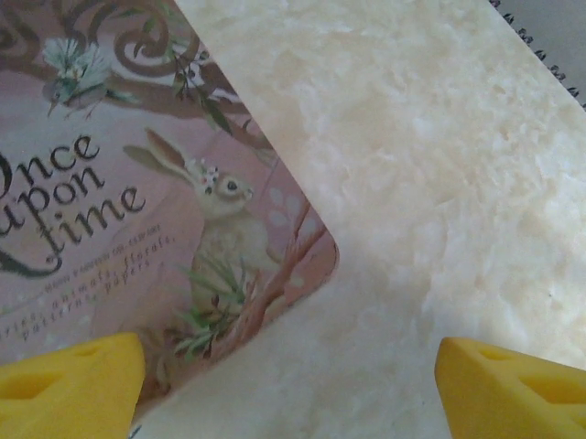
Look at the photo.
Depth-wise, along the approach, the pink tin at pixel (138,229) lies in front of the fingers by 57 mm.
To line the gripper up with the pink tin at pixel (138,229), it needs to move 60 mm to the left.
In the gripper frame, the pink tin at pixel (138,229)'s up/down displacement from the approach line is 7 mm up.
